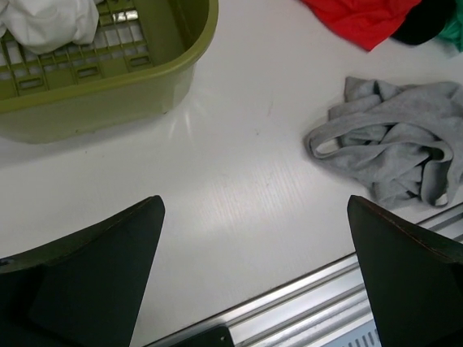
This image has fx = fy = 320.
Which way, left or right, is the wrong direction to pan the camera to centre the olive laundry basket @ (62, 93)?
right
Suppose the picture is shown in a mirror. Does the olive laundry basket @ (62, 93) then appear on the left?
no
